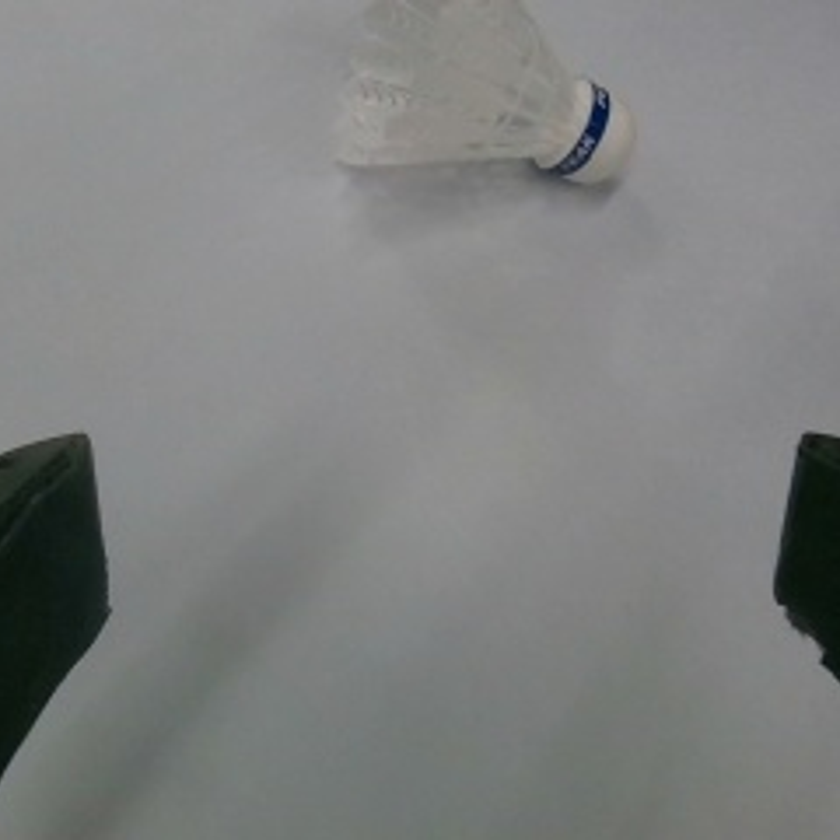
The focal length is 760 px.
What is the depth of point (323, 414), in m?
0.180
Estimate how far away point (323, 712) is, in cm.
15.2
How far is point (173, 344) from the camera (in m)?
0.179
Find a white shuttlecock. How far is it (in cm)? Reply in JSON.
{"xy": [460, 96], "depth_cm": 19.7}
